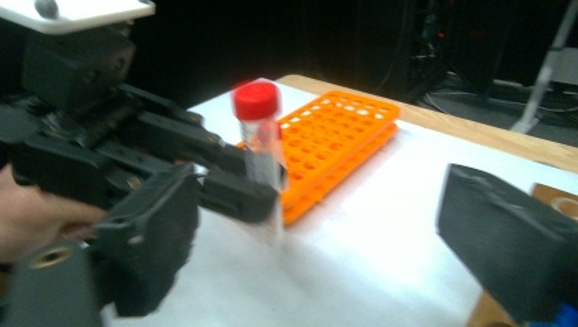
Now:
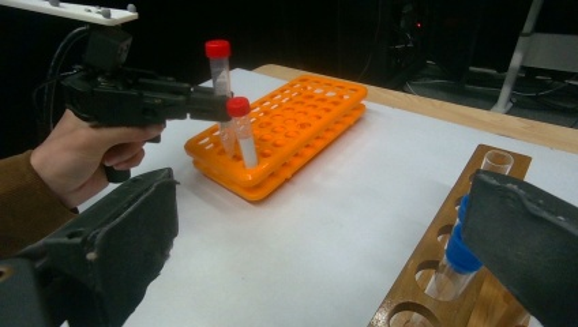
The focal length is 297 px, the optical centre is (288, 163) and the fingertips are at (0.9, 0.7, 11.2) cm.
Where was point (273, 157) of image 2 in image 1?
[305, 179]
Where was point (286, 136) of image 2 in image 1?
[318, 158]
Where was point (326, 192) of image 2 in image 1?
[358, 216]
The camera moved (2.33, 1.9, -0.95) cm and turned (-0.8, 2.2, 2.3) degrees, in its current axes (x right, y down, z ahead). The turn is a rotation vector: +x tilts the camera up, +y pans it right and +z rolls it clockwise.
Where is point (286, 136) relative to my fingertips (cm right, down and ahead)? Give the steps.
Match in image 1: (318, 158)
Lens distortion: small
Without the rotation = (318, 158) rotated by (0.8, -2.2, -2.3) degrees = (306, 153)
Disparity in x = 306 - 286 = 20 px
Pixels from centre = 306 - 288 = 18 px
Depth = (focal length × move right - pixels from centre × move ahead) / disparity = (297 × 2.33 - 18 × (-0.95)) / 20 = (692.01 - (-17.1)) / 20 = 709.11 / 20 = 35.5 cm
Right of the camera = (x - centre x) × depth / focal length = (286 - 288) × 35.5 / 297 = -0.2 cm
Down from the camera = (y - centre y) × depth / focal length = (136 - 163) × 35.5 / 297 = -3.2 cm
From the fingertips = (right, down, depth) - fingertips = (-0.2, -3.2, 35.5) - (0.9, 0.7, 11.2) = (-1.1, -3.9, 24.3) cm
Is that point where the fingertips would close? no
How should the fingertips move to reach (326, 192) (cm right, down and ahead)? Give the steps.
Match in image 1: (358, 216)
Lens distortion: small
Without the rotation = (358, 216) rotated by (0.8, -2.2, -2.3) degrees = (348, 209)
Disparity in x = 348 - 326 = 22 px
Pixels from centre = 348 - 288 = 60 px
Depth = (focal length × move right - pixels from centre × move ahead) / disparity = (297 × 2.33 - 60 × (-0.95)) / 22 = (692.01 - (-57)) / 22 = 749.01 / 22 = 34.0 cm
Right of the camera = (x - centre x) × depth / focal length = (326 - 288) × 34.0 / 297 = 4.4 cm
Down from the camera = (y - centre y) × depth / focal length = (192 - 163) × 34.0 / 297 = 3.3 cm
From the fingertips = (right, down, depth) - fingertips = (4.4, 3.3, 34.0) - (0.9, 0.7, 11.2) = (3.5, 2.6, 22.8) cm
Is that point where the fingertips would close? no
